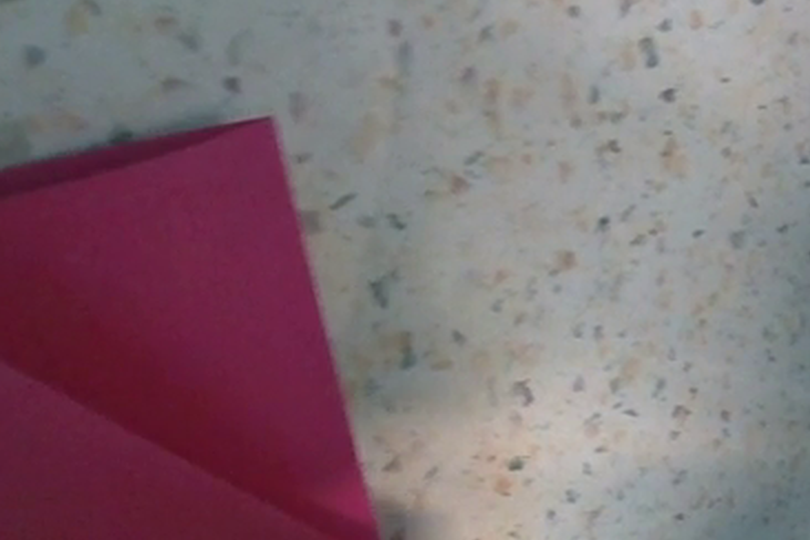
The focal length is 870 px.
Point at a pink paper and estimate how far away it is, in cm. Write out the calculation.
Position in the image: (136, 273)
Edge pixels: (91, 406), (240, 125)
Span in the image = sqrt((240 - 91)^2 + (406 - 125)^2) = 318 px
Physical span: about 2.9 cm
Distance from the camera = focal length * physical span / span in the image = 870 * 2.9 / 318 = 7.9 cm
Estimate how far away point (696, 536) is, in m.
0.163
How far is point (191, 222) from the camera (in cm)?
8.0
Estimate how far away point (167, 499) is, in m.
0.079
